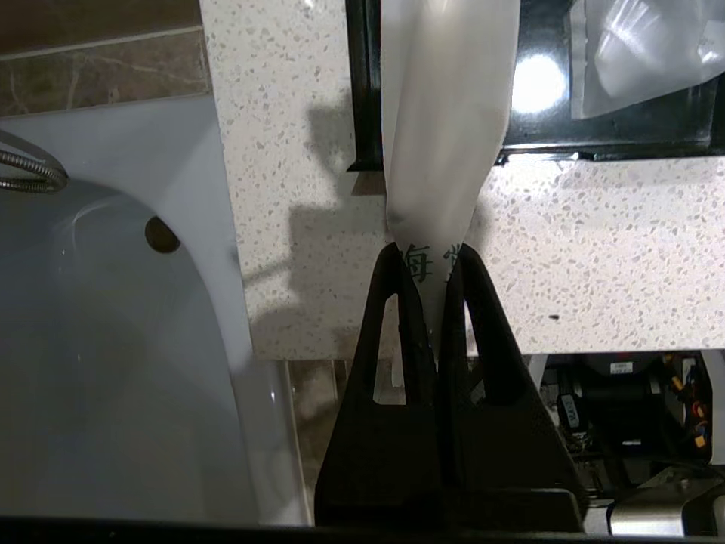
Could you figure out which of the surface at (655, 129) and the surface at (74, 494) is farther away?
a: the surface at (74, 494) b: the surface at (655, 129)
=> a
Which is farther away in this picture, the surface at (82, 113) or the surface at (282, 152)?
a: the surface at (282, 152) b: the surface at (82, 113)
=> b
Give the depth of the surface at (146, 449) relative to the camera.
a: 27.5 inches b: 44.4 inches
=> b
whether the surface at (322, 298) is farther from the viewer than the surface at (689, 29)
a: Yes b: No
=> a
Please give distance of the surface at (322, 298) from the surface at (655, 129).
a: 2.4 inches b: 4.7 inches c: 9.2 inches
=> c
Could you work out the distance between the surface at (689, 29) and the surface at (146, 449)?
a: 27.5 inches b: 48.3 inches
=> b
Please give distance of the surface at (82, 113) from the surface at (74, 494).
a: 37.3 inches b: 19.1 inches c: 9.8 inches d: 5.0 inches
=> a
